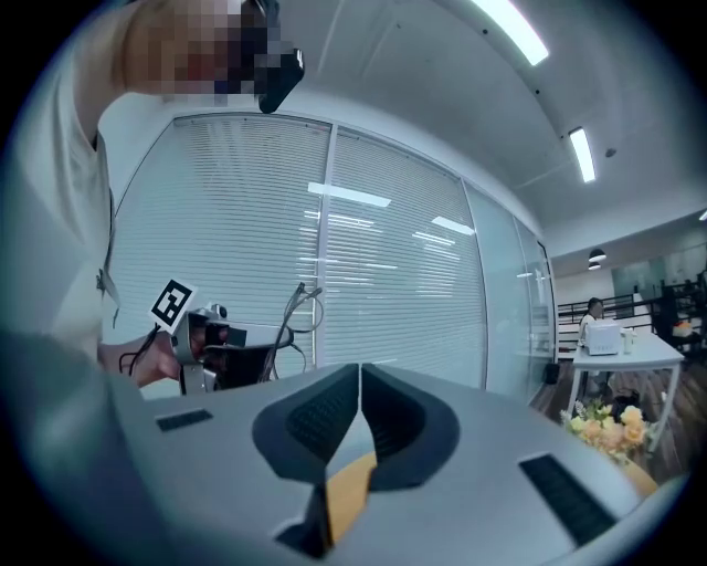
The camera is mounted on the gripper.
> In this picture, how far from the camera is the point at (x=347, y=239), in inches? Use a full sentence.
The camera depth at the point at (x=347, y=239) is 27.7 in.
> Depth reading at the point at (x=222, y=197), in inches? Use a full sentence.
The camera depth at the point at (x=222, y=197) is 21.1 in.
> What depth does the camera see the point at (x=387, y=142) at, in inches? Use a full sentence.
The estimated depth of the point at (x=387, y=142) from the camera is 35.7 in.
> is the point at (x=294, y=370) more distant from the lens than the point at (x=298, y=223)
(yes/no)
no
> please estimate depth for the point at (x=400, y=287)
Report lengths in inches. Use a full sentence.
Looking through the camera, the point at (x=400, y=287) is about 30.0 in away.
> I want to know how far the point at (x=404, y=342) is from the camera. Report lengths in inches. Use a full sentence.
The photo places the point at (x=404, y=342) at a depth of 28.6 in.
